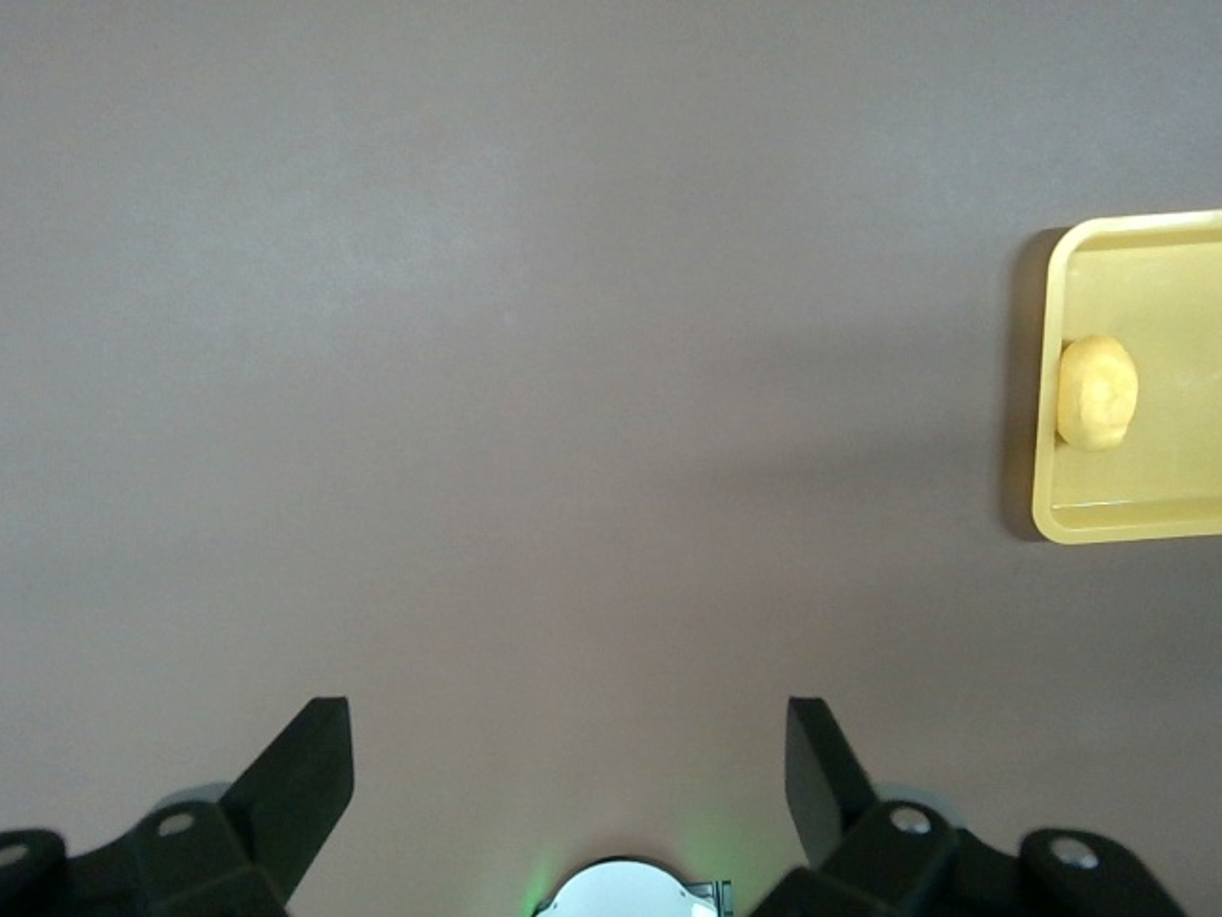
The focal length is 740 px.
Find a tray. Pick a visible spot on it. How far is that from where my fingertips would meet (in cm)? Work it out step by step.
Where the fingertips would meet: pixel (570, 746), depth ≈ 16.4 cm
Tray: pixel (1131, 277), depth ≈ 59.2 cm
Forward = object depth − fingertip depth = 59.2 − 16.4 = 42.8 cm
Right of the fingertips ≈ 42.5 cm
Down from the fingertips ≈ -21.4 cm
Distance = √(forward² + right² + down²) = √(42.8² + 42.5² + (-21.4)²) = 64.0 cm
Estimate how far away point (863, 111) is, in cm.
56.2
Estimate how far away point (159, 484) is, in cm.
63.5
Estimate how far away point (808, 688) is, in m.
0.672
